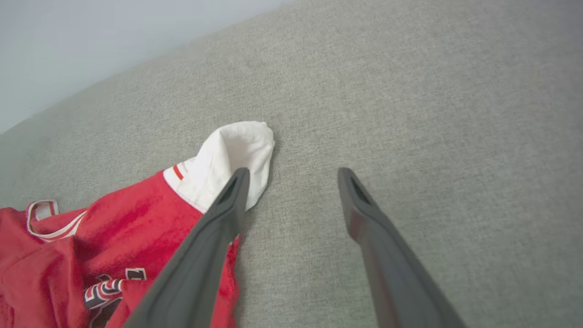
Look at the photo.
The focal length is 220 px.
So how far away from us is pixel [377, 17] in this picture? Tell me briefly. Pixel [377, 17] has a depth from the camera of 22.5 cm.
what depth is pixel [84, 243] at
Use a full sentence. The distance between the camera and pixel [84, 243] comes out to 19.0 cm.
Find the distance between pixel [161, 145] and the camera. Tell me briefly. Pixel [161, 145] lies at roughly 23.7 cm from the camera.
